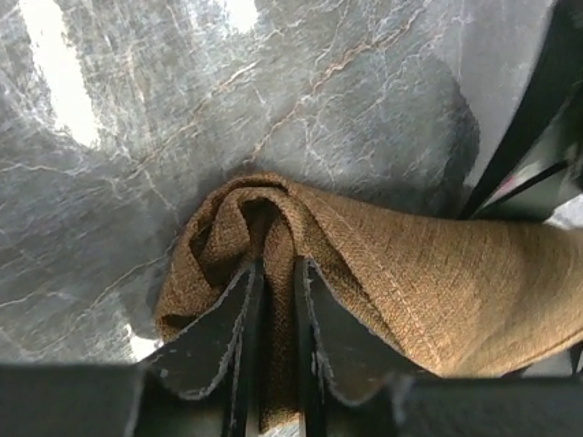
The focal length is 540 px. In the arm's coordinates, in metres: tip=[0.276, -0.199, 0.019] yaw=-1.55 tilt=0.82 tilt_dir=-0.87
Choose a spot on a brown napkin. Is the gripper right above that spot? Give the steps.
Brown napkin: pixel (473, 298)
Where the gripper would land: (247, 254)
Error right in the image ≈ 0.057 m
Error up in the image ≈ -0.019 m
Image right, in the arm's axes = (cos(yaw), sin(yaw)) = (cos(-1.55), sin(-1.55)) = (0.021, -1.000)
Image up, in the arm's axes = (-sin(yaw), cos(yaw)) = (1.000, 0.021)
Move = error right × image right + error up × image up = 0.057 × (0.021, -1.000) + (-0.019) × (1.000, 0.021) = (-0.018, -0.057) m
New position = tip + move = (0.276, -0.199) + (-0.018, -0.057) = (0.258, -0.256) m
Distance to move = √((-0.018)² + (-0.057)²) = 0.060 m
Lined up (within 0.02 m)? 0.060 ≥ 0.02, so no
